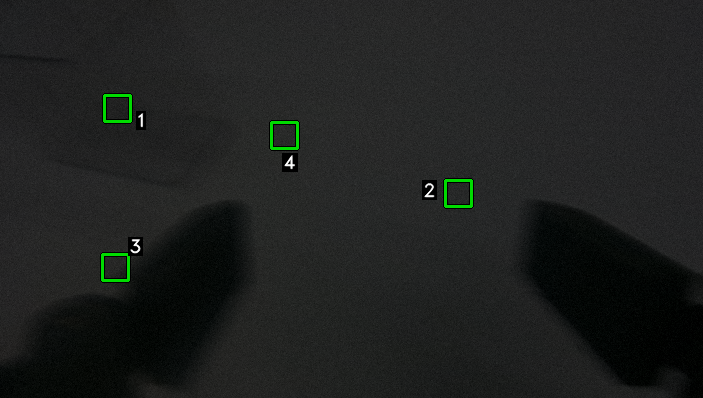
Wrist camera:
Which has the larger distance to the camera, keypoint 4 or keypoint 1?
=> keypoint 4
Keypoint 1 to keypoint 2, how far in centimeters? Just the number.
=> 17.1
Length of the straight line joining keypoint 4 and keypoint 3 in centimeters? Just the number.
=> 12.3
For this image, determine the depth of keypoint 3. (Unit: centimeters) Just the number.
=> 19.4
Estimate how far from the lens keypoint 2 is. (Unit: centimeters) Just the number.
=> 18.8
